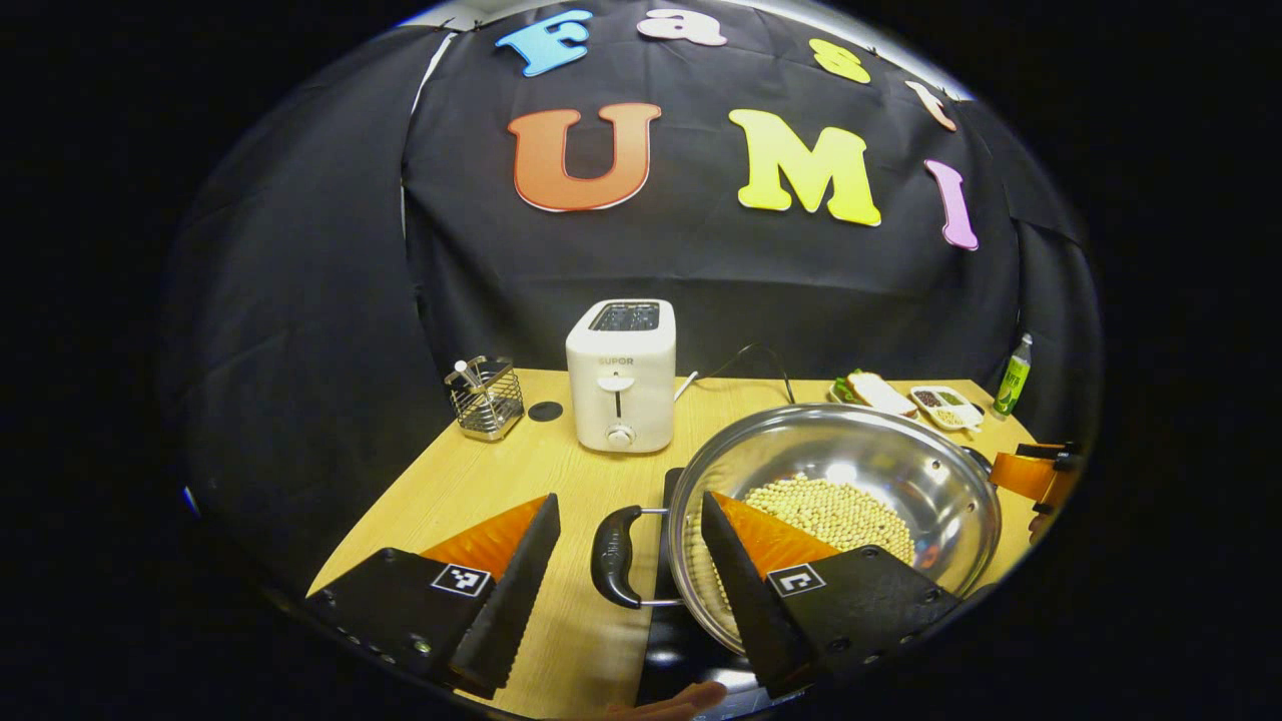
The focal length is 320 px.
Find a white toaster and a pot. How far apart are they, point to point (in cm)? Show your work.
White toaster: pixel (621, 341), depth: about 31.4 cm
Pot: pixel (847, 444), depth: about 24.7 cm
Gap across the image: about 24.1 cm
Depth gap = 31.4 - 24.7 = 6.7 cm
Distance = sqrt(gap across the image^2 + depth gap^2) = sqrt(24.1^2 + 6.7^2) = 25.0 cm
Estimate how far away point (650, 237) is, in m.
0.550
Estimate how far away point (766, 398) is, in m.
0.501
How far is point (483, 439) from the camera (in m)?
0.384
